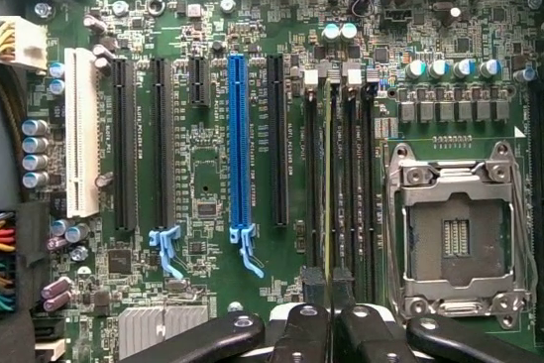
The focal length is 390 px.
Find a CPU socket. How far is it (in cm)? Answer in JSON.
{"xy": [457, 236], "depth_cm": 21.5}
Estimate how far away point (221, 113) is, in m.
0.215
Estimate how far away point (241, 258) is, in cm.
21.3
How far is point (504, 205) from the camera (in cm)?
21.5
